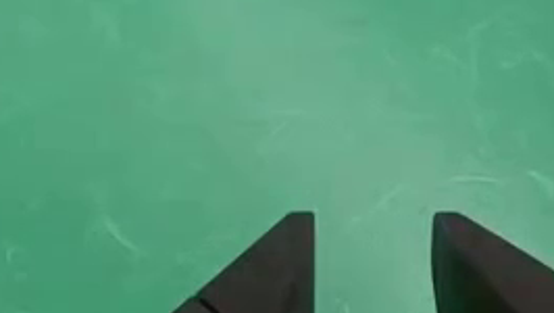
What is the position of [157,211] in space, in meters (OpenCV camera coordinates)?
(-0.038, 0.017, 0.223)

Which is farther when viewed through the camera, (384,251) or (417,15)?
(417,15)

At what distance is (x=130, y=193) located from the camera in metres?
0.228

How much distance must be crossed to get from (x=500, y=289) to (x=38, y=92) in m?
0.214

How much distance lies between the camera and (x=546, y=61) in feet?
0.725

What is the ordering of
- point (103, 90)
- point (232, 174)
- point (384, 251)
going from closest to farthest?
point (384, 251) < point (232, 174) < point (103, 90)

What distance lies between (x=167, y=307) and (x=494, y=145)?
0.112 metres

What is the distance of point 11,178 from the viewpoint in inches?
9.42

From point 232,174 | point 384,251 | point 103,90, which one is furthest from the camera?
point 103,90

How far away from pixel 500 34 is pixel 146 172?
129 mm

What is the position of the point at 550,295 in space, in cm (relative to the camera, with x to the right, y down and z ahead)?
(3.1, 1.5, 7.5)

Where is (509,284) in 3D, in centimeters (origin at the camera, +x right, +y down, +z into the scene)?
(2.7, 1.5, 7.8)

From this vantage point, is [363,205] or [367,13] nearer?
[363,205]

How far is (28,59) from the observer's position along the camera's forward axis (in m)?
0.263

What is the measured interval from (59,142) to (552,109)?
6.57 inches

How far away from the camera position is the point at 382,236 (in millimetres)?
205

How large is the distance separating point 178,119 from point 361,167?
67mm

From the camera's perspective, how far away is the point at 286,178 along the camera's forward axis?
219 mm

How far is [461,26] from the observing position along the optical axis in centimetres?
23.3

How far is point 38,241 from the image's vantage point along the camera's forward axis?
226mm

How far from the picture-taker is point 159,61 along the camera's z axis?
0.250 m

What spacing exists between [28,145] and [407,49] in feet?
0.449
